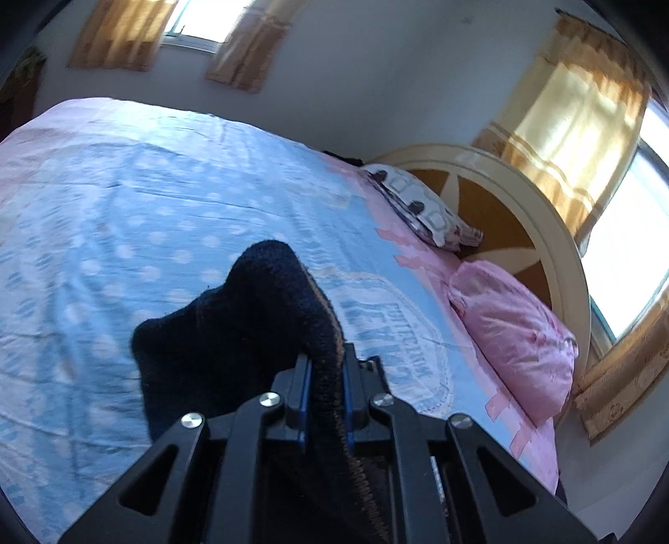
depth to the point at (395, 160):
1.51 metres
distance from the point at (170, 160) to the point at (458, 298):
0.82 metres
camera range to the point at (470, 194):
1.10 metres
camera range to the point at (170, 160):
0.45 metres
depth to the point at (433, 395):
0.40 metres
